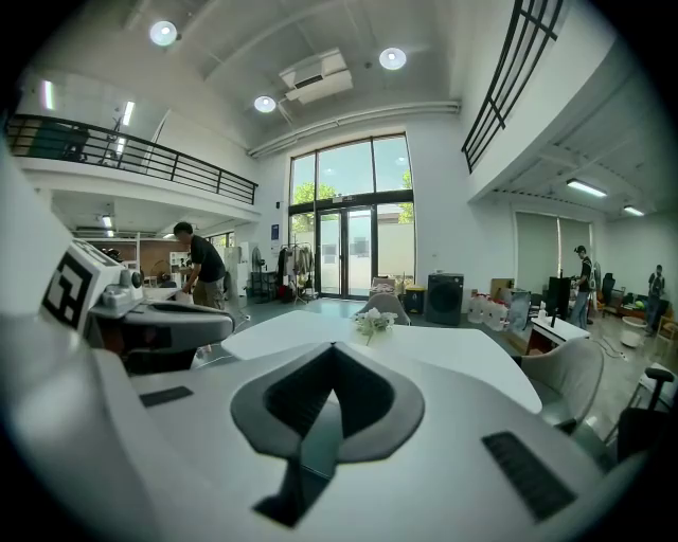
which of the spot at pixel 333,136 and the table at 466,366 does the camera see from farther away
the spot at pixel 333,136

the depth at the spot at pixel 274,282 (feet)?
15.2 ft

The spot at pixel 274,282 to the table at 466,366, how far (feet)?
15.8 ft

